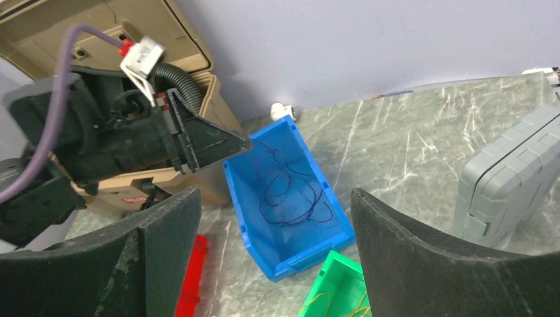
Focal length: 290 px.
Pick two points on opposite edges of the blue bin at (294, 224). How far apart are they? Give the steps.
Physical size ≈ 14.9 cm
Opposite edges: (239, 224), (323, 177)
Size in pixels = sqrt((323 - 239)^2 + (224 - 177)^2) = 96 px
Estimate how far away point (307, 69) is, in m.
0.597
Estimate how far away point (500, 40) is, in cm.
48.7
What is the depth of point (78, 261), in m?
0.062
